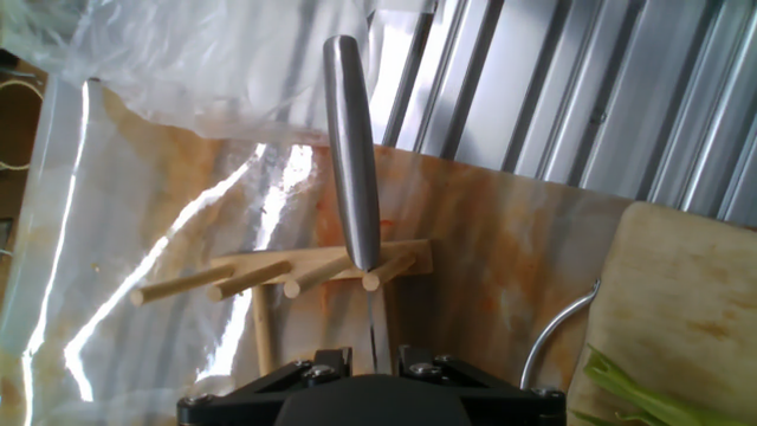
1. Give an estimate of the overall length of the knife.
120 mm
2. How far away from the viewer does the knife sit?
261 mm
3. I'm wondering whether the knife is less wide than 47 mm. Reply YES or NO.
YES
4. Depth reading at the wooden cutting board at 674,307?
301 mm
